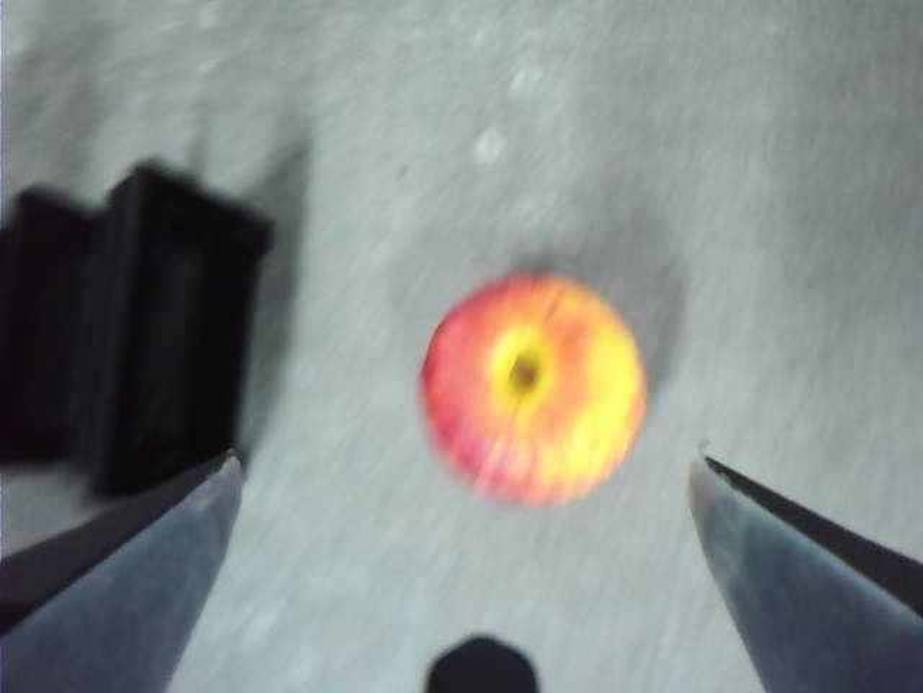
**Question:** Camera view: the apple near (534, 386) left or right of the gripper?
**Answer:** Right, no doubt.

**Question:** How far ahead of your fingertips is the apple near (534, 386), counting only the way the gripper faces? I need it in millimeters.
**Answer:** About 62 millimeters.

